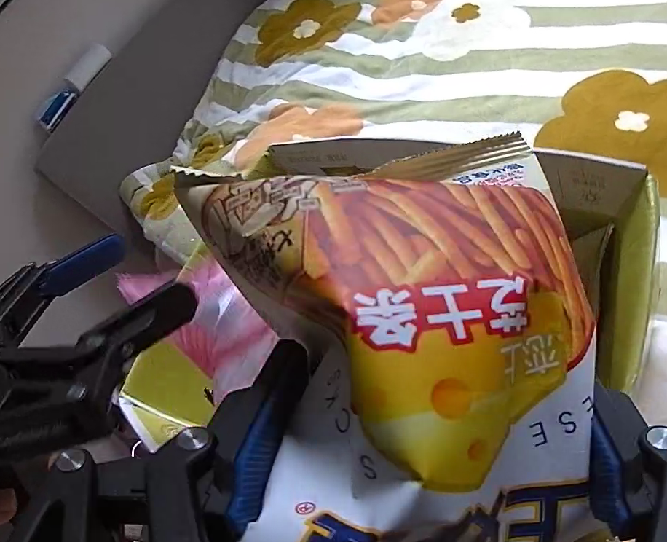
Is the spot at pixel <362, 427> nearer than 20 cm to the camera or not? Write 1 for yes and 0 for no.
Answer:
1
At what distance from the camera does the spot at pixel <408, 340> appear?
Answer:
7.8 cm
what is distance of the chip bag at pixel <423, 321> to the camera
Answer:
7.9 cm
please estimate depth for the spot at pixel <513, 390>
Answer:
7.9 cm
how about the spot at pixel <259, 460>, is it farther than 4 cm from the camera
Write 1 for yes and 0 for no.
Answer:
1
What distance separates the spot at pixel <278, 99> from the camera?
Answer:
89.7 cm
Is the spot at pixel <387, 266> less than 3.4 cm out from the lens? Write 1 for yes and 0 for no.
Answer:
0
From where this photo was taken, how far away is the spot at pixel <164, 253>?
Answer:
82.4 cm
